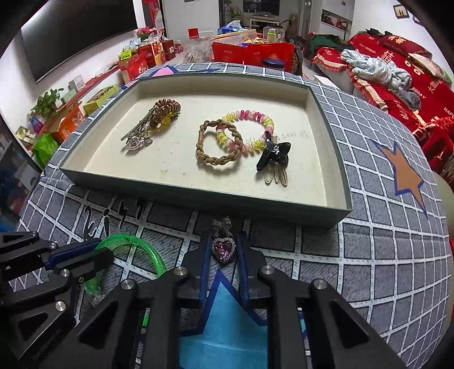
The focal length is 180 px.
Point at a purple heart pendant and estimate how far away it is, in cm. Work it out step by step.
Pixel: (223, 249)
Endpoints: (223, 238), (223, 264)
Apparent size = 264 - 238 = 26 px
True size ≈ 1.9 cm
Depth = focal length × true size / apparent size = 180 × 1.9 / 26 = 13.2 cm
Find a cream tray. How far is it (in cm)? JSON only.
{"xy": [163, 172], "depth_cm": 16.1}
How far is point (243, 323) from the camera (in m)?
0.096
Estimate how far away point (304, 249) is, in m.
0.121
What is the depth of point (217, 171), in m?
0.158
